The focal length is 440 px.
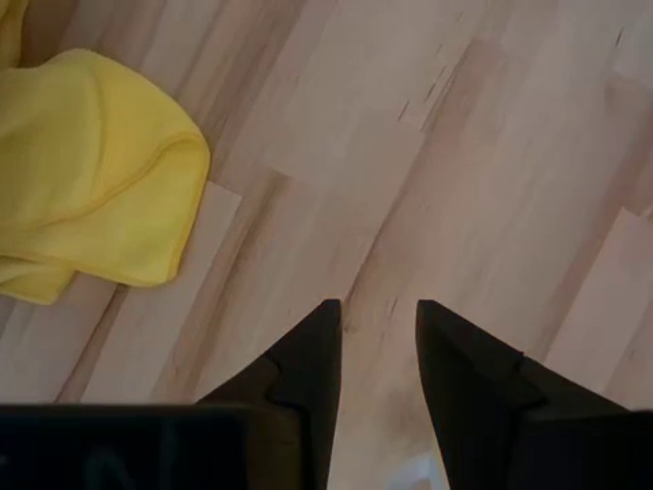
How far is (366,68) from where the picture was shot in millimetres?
292

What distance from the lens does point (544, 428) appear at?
2.03 inches

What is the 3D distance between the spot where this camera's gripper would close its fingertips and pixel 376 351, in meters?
0.194

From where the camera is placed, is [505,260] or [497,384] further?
[505,260]

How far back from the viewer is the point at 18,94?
0.263 metres

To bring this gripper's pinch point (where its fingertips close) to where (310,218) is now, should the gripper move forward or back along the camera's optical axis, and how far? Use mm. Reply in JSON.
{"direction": "forward", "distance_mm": 186}

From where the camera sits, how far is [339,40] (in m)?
0.292

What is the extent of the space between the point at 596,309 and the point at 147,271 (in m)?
0.298

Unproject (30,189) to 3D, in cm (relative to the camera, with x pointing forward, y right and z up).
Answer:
(28.4, -18.6, 3.5)

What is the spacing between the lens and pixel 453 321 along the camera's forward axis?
9.1 cm

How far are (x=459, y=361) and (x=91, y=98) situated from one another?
284 millimetres

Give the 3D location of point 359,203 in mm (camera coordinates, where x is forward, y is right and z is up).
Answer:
(293, 23, 28)

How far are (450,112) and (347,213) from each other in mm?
96

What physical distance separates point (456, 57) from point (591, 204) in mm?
133

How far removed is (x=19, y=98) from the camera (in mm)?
264

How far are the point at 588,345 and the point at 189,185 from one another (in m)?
0.286

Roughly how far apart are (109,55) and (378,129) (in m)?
0.186

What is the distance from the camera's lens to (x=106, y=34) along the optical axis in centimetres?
29.9

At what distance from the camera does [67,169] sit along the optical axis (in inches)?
11.14

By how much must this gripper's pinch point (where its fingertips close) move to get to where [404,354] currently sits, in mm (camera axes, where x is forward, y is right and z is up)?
(185, 38, -53)

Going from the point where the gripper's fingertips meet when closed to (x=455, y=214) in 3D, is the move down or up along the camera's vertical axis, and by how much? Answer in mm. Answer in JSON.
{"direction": "up", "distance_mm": 41}

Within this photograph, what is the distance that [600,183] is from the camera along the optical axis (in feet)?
0.935

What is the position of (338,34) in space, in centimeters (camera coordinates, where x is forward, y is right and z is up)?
(29.2, 0.8, 13.9)

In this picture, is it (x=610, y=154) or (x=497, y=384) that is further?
(x=610, y=154)

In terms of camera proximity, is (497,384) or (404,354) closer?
(497,384)
